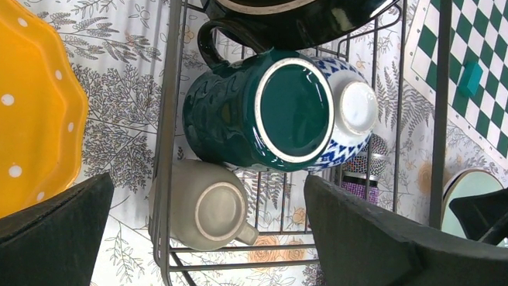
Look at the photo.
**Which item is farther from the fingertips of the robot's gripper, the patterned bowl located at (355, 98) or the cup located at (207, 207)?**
The patterned bowl

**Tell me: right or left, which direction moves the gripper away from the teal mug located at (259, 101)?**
Left

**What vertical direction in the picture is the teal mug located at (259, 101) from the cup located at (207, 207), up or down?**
Up

